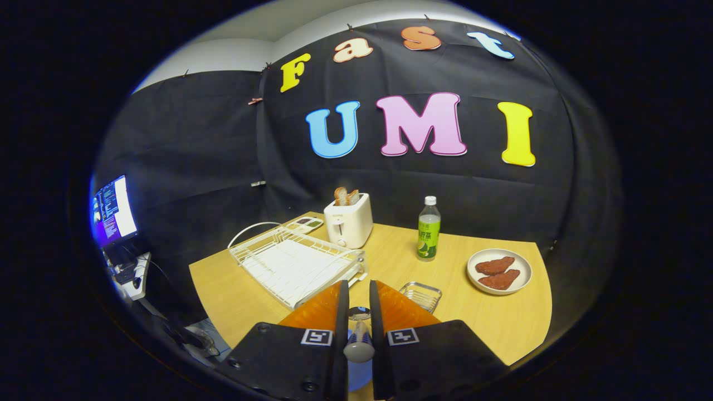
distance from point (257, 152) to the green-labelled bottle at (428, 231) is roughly 1178 mm
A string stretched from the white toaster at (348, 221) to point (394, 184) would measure 311 mm.
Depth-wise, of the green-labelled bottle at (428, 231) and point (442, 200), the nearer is the green-labelled bottle at (428, 231).
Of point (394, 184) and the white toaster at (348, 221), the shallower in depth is the white toaster at (348, 221).
